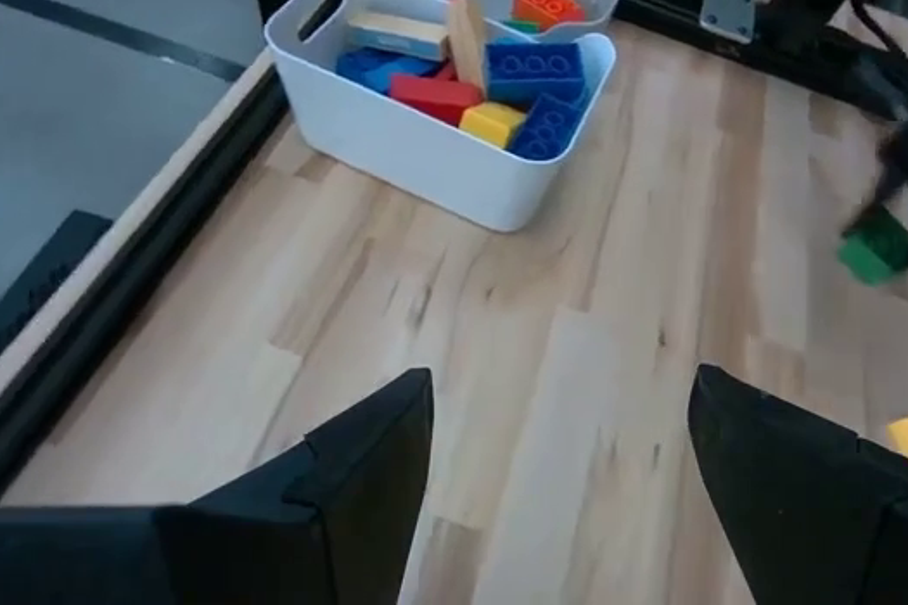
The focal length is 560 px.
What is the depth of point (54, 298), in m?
0.30
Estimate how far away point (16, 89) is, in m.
1.37
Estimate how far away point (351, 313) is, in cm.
33.9
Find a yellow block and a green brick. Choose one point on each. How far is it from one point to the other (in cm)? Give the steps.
Yellow block: at (492, 120), depth ≈ 33.5 cm
Green brick: at (876, 249), depth ≈ 35.4 cm
Gap in the image plane ≈ 25.6 cm
Depth gap = 35.4 - 33.5 = 1.9 cm
Straight-line distance = sqrt(gap in the image plane^2 + depth gap^2) = sqrt(25.6^2 + 1.9^2) = 25.7 cm
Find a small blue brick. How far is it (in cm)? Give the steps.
Location: (542, 139)
Edges: (527, 121), (568, 143)
Apparent size = sqrt((568 - 527)^2 + (143 - 121)^2) = 47 px
Real size ≈ 3.1 cm
Depth = focal length * real size / apparent size = 560 * 3.1 / 47 = 36.9 cm
